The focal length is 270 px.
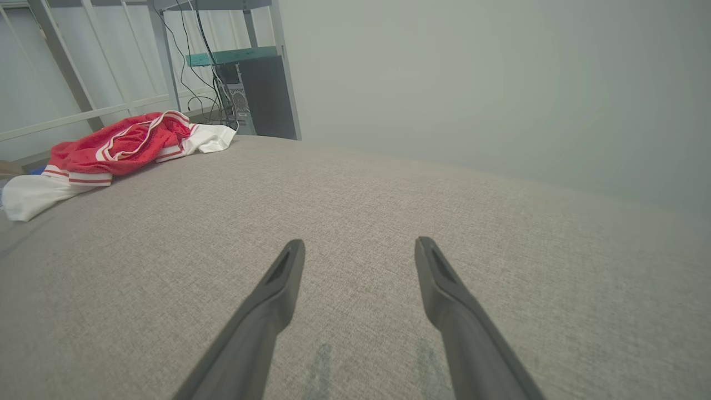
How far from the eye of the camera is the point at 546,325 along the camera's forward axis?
13.1 centimetres

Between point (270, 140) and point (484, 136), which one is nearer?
point (270, 140)

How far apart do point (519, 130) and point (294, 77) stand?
591 mm

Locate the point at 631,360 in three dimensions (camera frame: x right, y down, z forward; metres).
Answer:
(0.121, 0.060, 0.113)

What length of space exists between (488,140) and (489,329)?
1.884 ft

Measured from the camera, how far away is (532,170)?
531 mm

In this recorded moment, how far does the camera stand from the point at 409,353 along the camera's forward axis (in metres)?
0.12

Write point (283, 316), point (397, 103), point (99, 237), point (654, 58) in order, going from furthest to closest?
1. point (397, 103)
2. point (654, 58)
3. point (99, 237)
4. point (283, 316)

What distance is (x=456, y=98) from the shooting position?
54.8 centimetres

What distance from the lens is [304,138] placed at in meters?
0.86

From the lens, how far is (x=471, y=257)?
0.17 metres

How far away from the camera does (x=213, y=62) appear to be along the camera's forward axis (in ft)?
3.76

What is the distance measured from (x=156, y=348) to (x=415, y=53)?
0.62m

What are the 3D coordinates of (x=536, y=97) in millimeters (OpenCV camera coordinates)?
(319, -219, 470)

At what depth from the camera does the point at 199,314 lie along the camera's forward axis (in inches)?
6.06

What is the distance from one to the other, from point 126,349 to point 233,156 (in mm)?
300

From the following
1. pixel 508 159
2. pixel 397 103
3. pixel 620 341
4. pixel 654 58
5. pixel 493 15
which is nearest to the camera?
pixel 620 341

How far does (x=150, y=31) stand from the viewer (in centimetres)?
188.5

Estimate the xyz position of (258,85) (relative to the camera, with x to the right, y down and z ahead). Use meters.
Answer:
(-0.508, -0.729, 1.446)

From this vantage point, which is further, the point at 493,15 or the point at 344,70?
the point at 344,70

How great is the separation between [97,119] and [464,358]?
2595mm

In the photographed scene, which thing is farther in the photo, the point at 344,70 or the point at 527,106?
the point at 344,70

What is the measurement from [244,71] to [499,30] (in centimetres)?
126.1
